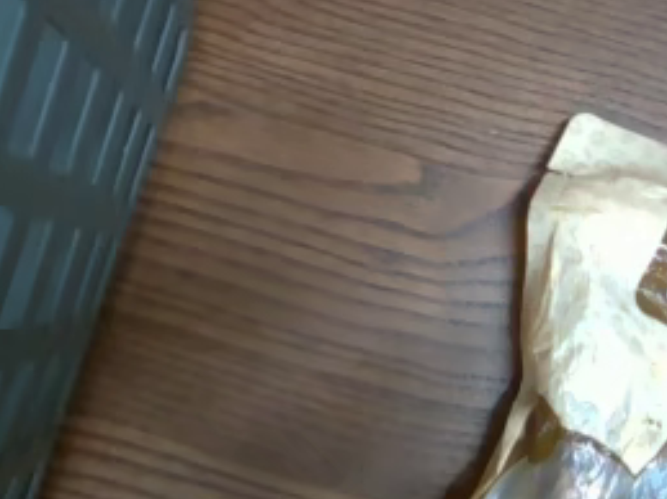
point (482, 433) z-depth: 294 millimeters
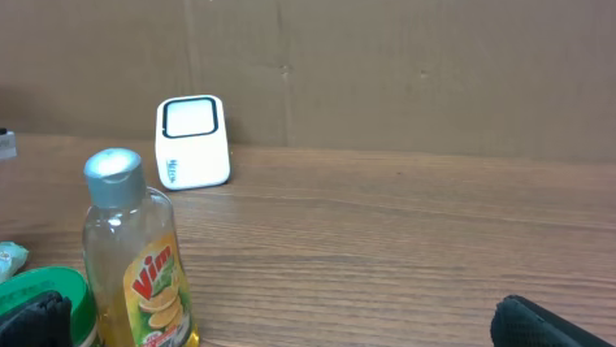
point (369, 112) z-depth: 603 millimeters
